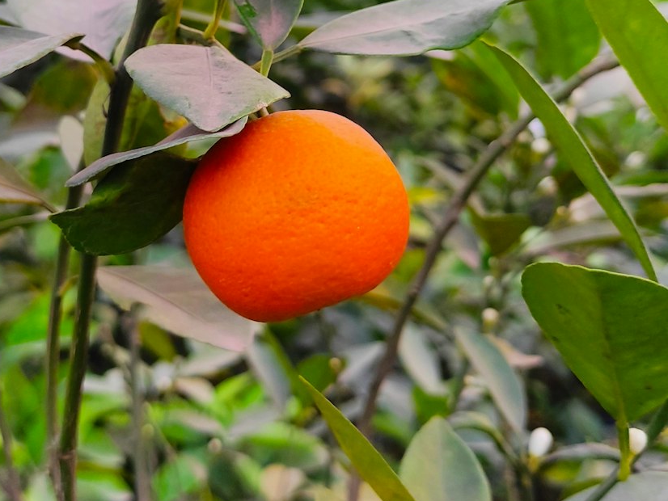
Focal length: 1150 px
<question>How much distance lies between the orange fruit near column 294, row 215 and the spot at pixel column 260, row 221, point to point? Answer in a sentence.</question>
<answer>The distance of the orange fruit near column 294, row 215 from the spot at pixel column 260, row 221 is about 0.6 centimeters.</answer>
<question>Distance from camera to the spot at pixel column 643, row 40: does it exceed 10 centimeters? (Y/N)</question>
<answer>Y</answer>
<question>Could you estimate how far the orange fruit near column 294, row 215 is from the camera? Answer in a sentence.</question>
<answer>The z-distance from the camera to the orange fruit near column 294, row 215 is 18.8 centimeters.</answer>
